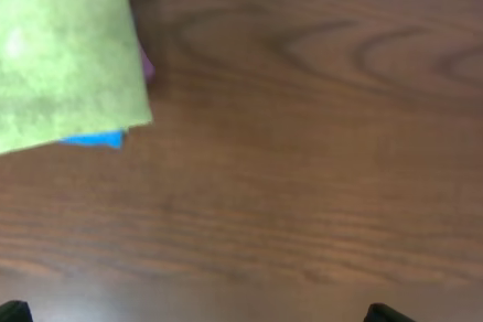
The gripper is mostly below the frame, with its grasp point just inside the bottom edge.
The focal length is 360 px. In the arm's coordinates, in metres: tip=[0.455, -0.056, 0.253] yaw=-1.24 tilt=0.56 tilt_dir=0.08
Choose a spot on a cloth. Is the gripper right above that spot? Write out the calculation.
Cloth: pixel (34, 77)
Where the gripper would land: (151, 250)
Gap right in the picture ≈ -0.090 m
Gap up in the picture ≈ 0.131 m
Picture right, in the arm's axes = (cos(yaw), sin(yaw)) = (cos(-1.24), sin(-1.24)) = (0.325, -0.946)
Picture up, in the arm's axes = (-sin(yaw), cos(yaw)) = (0.946, 0.325)
Move = gap right · picture right + gap up · picture up = -0.090 · (0.325, -0.946) + 0.131 · (0.946, 0.325) = (0.095, 0.128) m
Target = tip + move = (0.455, -0.056) + (0.095, 0.128) = (0.550, 0.072) m
Distance to move = √(0.095² + 0.128²) = 0.159 m
Lined up (within 0.02 m)? 0.159 ≥ 0.02, so no
